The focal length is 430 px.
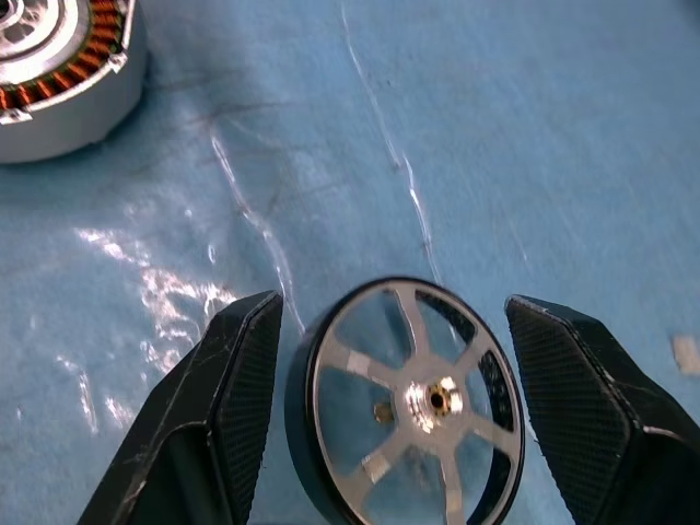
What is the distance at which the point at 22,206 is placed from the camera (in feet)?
0.478

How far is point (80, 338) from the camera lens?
13.7cm

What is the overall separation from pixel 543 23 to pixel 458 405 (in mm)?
240

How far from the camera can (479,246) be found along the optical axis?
0.187 metres

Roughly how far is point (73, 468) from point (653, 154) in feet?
0.989

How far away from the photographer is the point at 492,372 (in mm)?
136

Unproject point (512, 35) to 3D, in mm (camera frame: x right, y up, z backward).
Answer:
(95, 130, -243)

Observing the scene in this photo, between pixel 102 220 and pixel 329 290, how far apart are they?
84 millimetres

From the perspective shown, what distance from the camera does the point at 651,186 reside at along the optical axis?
229mm

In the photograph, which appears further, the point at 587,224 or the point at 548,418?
the point at 587,224

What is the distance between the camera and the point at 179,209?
15.9cm

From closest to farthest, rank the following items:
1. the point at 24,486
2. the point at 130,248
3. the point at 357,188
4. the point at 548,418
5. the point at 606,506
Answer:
the point at 606,506 < the point at 548,418 < the point at 24,486 < the point at 130,248 < the point at 357,188

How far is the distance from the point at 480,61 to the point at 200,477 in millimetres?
236

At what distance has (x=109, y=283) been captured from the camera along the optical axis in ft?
0.474

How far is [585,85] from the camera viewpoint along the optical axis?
0.803ft

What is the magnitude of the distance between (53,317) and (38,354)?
0.012 m

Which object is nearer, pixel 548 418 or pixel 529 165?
pixel 548 418

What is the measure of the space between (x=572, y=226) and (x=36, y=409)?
0.731ft

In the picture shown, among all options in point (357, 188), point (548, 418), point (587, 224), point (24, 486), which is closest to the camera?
point (548, 418)

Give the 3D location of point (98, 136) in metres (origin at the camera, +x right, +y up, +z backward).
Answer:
(-0.085, 0.044, -0.147)

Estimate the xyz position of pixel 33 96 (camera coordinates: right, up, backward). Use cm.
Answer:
(-9.4, 5.1, -12.9)

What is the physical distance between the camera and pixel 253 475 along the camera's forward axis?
0.076 meters

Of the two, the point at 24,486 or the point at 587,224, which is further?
the point at 587,224
